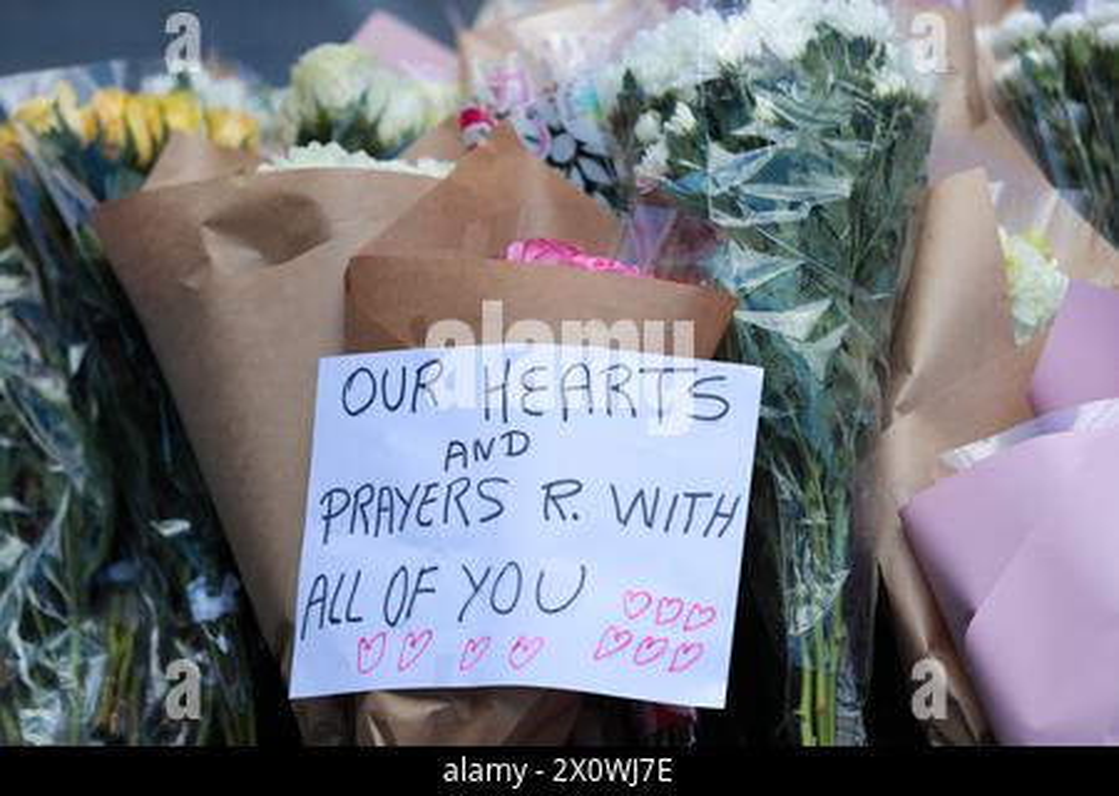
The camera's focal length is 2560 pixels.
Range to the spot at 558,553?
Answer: 166.9 cm
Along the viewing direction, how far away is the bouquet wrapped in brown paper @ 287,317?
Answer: 178.3 cm
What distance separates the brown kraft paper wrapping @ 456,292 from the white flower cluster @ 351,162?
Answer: 22.3 cm
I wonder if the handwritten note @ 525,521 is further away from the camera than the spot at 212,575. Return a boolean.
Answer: False
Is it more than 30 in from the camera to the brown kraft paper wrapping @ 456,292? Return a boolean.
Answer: True
